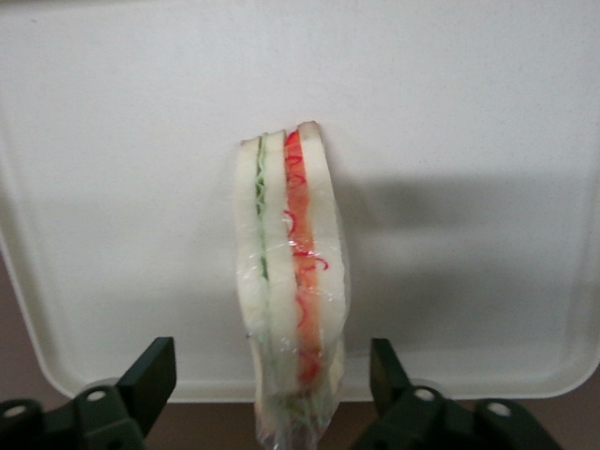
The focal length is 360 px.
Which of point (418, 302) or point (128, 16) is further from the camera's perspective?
point (418, 302)

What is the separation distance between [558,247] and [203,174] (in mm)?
220

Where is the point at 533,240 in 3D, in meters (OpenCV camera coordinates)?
(0.140, 0.006, 0.219)

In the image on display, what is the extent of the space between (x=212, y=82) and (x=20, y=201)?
0.493 feet

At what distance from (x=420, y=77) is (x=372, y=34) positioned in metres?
0.035

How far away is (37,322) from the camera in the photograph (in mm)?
258

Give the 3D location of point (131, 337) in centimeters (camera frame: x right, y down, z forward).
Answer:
(-12.3, 7.8, 26.0)

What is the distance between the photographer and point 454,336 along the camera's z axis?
0.242 meters

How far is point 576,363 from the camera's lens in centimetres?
24.1

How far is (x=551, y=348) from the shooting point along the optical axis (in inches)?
9.45

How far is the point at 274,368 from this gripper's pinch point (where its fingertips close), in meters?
0.010

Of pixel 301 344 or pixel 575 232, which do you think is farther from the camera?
pixel 575 232

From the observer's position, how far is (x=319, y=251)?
0.535 feet

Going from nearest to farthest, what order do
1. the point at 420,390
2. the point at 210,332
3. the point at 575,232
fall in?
the point at 420,390 < the point at 575,232 < the point at 210,332

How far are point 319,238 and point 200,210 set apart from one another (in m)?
0.096

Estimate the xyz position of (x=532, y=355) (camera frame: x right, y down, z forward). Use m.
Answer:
(0.155, 0.085, 0.243)

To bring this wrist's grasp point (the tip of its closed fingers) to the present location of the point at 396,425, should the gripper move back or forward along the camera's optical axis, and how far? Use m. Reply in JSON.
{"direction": "back", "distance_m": 0.074}

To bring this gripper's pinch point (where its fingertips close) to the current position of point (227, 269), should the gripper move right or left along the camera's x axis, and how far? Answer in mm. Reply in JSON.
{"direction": "left", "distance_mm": 37}

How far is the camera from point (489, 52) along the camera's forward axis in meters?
0.191

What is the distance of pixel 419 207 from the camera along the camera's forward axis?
218 mm

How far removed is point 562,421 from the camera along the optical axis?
10.08 inches

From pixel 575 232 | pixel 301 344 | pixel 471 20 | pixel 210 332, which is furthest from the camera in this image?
pixel 210 332

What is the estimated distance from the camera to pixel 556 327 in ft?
0.772

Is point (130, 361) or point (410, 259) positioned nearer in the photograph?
point (410, 259)

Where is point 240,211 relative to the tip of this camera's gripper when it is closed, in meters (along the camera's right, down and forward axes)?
(-0.019, -0.062, 0.018)

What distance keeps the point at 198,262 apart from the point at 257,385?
0.333 ft

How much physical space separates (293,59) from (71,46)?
0.415 ft
